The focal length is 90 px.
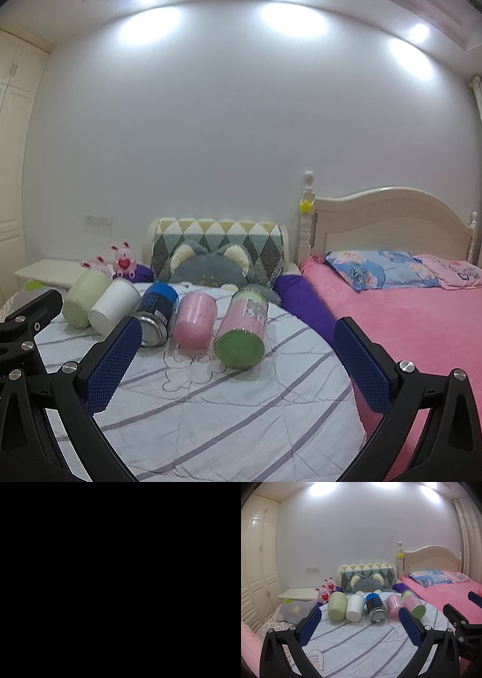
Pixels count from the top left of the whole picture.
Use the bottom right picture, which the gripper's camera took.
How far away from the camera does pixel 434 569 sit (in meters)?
1.175

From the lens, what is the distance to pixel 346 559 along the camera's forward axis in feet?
4.044

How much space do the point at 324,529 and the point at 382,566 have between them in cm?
94.5

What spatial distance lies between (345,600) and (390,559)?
1058mm

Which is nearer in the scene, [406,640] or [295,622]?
[406,640]

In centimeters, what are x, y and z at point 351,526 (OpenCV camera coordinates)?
(-9.7, -72.7, 108.5)

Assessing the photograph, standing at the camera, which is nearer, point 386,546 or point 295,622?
point 295,622

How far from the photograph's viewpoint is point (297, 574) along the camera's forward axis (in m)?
1.330

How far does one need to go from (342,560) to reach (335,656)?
1.186 metres

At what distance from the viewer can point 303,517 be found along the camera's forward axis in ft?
3.346

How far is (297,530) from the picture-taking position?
42.77 inches

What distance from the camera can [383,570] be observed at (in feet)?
3.592

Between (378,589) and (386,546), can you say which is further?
(386,546)

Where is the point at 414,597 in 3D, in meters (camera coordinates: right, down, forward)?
(0.201, 0.058, 0.294)

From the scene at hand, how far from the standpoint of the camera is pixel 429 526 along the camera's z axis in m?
0.992

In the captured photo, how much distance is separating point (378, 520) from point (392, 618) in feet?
4.006

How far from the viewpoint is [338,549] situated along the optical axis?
3.920 ft
